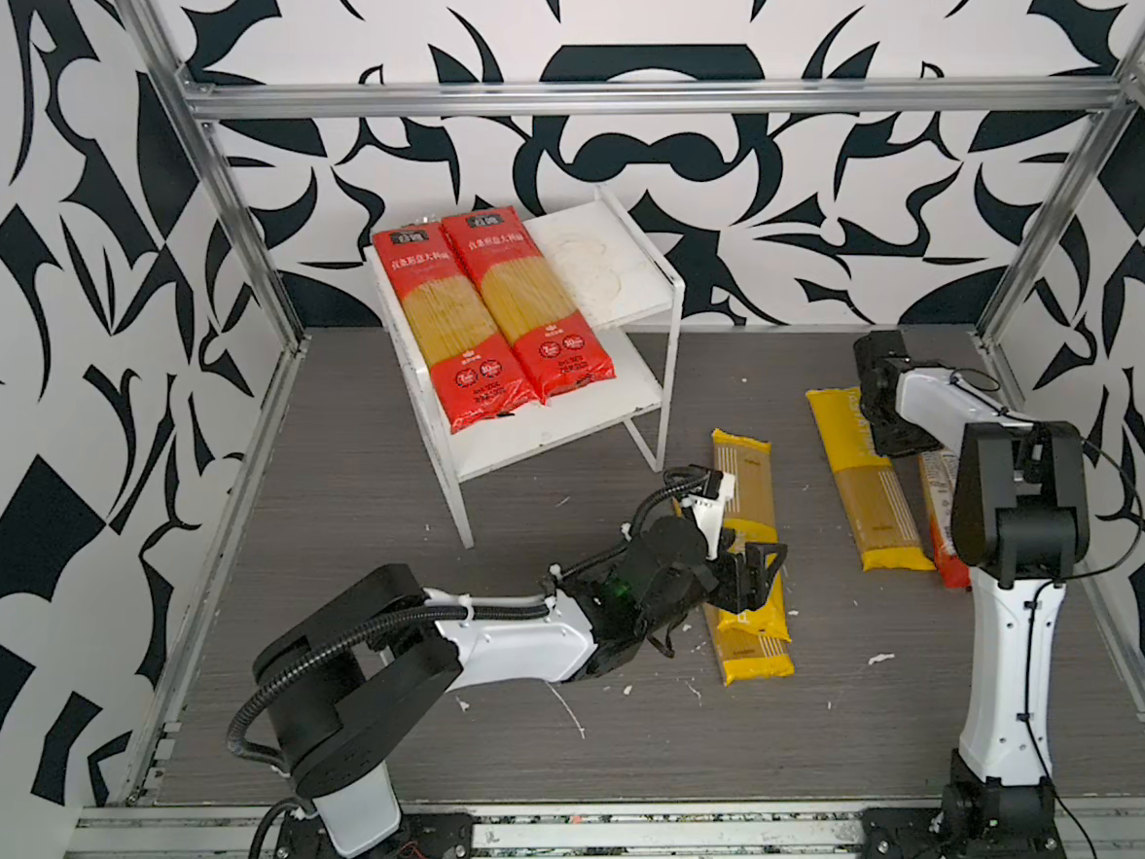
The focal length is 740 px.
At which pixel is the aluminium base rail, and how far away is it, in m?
(113, 854), 0.765 m
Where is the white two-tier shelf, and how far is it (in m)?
(628, 288), 0.816 m
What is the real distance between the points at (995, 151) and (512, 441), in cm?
79.7
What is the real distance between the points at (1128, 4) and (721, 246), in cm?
58.0
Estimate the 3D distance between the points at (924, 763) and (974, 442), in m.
0.41
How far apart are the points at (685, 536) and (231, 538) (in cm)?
72.4
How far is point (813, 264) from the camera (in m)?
1.19
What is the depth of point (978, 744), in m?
0.67
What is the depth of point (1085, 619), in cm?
95.8
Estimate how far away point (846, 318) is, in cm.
127.8
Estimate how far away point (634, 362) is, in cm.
98.1
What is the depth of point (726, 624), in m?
0.86
